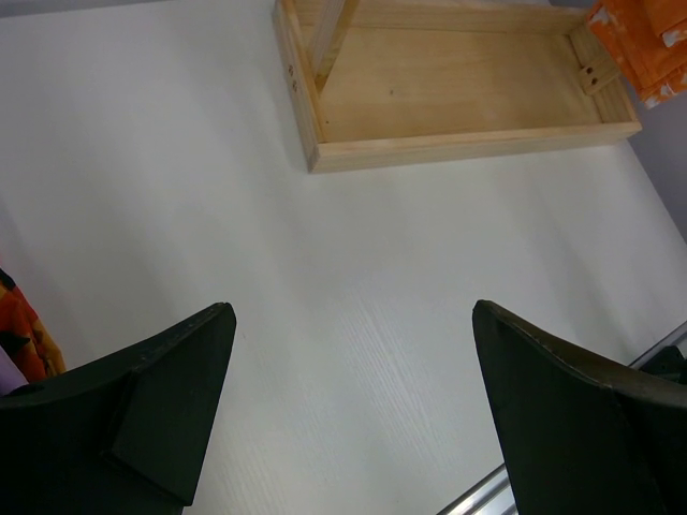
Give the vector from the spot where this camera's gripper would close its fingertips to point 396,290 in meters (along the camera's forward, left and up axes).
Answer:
(0.373, -0.058, -0.021)

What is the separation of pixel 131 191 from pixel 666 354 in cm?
77.1

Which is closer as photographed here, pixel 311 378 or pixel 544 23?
pixel 311 378

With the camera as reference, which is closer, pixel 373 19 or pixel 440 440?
pixel 440 440

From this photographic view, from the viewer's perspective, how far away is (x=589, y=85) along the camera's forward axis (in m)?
0.727

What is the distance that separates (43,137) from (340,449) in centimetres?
45.9

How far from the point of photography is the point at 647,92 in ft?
2.001

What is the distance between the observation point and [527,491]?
0.338ft

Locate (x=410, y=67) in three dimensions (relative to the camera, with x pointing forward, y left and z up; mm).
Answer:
(616, -91, 282)

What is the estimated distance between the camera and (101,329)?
410mm

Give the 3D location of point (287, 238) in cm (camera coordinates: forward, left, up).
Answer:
(49.4, 7.3, 2.3)

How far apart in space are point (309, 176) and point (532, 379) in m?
0.454

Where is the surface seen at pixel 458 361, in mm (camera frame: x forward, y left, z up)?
(525, -138, -129)

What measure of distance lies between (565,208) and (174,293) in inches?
22.57

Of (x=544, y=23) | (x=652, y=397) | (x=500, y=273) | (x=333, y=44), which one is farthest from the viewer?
(x=544, y=23)

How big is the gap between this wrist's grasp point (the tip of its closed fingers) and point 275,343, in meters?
0.330

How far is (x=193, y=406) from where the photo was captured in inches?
4.44

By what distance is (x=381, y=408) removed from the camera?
1.571 ft

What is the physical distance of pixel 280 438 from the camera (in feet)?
1.434

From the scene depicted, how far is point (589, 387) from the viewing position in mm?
75

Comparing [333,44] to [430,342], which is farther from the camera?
[430,342]

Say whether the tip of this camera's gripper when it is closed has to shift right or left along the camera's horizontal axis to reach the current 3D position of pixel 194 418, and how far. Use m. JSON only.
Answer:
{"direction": "left", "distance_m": 0.043}

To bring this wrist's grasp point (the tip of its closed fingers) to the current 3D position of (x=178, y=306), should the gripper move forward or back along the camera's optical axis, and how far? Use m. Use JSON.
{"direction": "forward", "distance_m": 0.289}

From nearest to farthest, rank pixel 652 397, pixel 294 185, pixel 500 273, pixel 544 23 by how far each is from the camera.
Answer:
pixel 652 397, pixel 294 185, pixel 500 273, pixel 544 23

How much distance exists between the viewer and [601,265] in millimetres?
645

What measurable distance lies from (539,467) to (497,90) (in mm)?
675

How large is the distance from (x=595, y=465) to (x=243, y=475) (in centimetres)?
41.6
